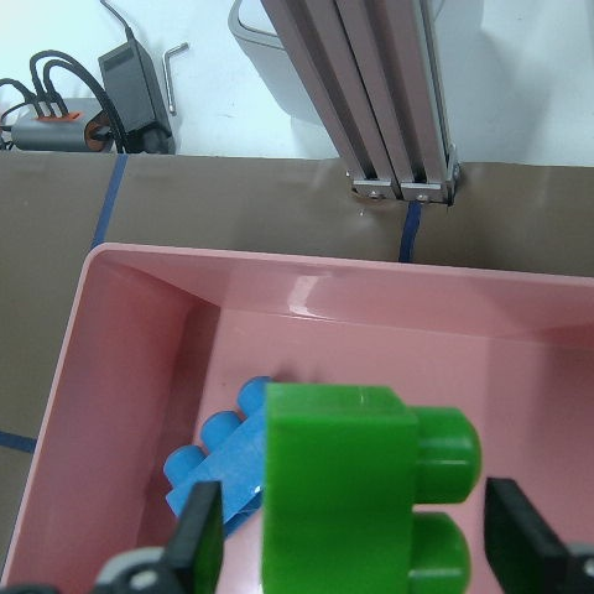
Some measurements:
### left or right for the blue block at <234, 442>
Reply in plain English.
Measured against the claw, the blue block at <234, 442> lies left.

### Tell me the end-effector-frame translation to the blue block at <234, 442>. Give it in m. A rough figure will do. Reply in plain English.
The TCP reaches the blue block at <234, 442> after a tool-frame translation of 0.06 m left, 0.05 m down and 0.18 m forward.

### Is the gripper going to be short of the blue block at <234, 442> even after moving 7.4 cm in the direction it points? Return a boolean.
true

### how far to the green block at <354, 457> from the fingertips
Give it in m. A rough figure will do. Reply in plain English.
The distance separating the green block at <354, 457> from the fingertips is 0.03 m.

